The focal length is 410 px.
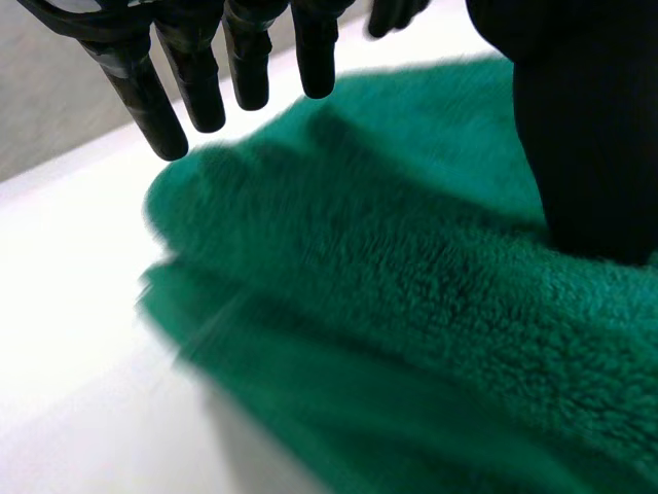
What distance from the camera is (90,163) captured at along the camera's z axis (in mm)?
481

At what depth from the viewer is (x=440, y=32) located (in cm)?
45.4

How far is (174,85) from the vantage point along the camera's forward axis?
0.619m

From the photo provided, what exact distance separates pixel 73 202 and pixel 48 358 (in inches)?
7.78

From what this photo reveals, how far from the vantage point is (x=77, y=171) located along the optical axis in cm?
46.5

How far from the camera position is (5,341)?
28.9 cm

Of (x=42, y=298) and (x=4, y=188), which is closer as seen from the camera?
(x=42, y=298)

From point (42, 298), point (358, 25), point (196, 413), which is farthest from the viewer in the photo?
point (358, 25)

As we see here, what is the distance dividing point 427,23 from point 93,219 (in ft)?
1.455

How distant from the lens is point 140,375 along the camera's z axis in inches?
10.04

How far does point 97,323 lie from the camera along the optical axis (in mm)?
289

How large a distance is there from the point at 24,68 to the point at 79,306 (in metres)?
0.414

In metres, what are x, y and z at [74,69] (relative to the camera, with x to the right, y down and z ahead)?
(-0.351, -0.249, 0.550)

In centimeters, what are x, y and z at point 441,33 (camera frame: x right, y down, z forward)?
(12.6, -24.5, 45.3)

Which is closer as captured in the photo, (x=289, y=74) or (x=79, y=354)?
(x=79, y=354)

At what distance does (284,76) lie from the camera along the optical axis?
1.664 ft

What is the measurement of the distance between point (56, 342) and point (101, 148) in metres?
0.336

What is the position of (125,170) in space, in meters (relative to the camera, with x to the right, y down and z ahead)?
(-0.226, -0.089, 0.444)

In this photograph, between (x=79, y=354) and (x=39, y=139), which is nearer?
(x=79, y=354)

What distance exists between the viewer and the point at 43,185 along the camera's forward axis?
45.4 centimetres

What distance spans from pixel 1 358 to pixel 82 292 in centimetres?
6.5

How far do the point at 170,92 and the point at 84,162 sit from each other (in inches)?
7.51

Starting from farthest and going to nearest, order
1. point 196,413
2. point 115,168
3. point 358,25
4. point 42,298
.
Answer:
point 358,25 → point 115,168 → point 42,298 → point 196,413
